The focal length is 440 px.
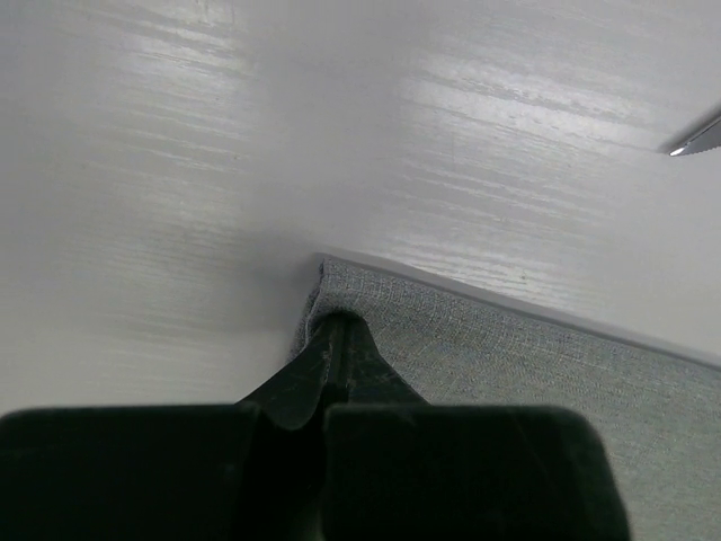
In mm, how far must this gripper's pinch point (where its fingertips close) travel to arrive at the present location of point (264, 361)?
33

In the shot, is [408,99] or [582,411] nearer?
[408,99]

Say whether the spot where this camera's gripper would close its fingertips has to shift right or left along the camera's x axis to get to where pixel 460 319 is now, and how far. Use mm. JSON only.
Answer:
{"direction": "right", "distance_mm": 40}

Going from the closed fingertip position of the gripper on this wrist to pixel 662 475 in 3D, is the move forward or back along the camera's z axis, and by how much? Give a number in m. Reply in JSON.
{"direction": "forward", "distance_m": 0.061}

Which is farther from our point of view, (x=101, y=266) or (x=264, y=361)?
(x=264, y=361)

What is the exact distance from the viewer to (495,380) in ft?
0.561

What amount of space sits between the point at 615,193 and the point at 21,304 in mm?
196

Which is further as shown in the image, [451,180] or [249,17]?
[451,180]

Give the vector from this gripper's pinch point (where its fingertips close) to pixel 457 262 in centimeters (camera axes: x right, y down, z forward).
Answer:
(3.8, -2.1, 0.0)

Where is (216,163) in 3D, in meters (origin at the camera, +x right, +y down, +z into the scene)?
(-0.042, -0.033, 0.127)

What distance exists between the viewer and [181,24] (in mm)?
111

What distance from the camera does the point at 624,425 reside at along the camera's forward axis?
0.629 ft

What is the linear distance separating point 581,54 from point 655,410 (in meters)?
0.152

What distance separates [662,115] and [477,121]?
61 mm

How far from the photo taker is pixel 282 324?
0.151 meters

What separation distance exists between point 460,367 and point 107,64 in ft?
0.479

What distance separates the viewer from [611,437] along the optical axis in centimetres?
19.4

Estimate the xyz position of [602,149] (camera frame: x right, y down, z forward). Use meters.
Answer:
(0.076, -0.041, 0.139)

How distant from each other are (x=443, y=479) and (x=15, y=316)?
15.9cm

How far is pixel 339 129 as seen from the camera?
0.127m

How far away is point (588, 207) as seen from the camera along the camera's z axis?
0.148 metres

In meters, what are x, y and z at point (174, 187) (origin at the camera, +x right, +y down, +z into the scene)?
(-0.055, -0.026, 0.128)

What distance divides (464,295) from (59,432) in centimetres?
13.7

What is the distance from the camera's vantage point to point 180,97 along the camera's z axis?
0.118 meters

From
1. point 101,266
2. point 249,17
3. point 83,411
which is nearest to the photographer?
point 83,411

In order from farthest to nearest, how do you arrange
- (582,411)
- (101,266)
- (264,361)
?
(582,411) → (264,361) → (101,266)

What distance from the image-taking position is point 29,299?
0.137 meters
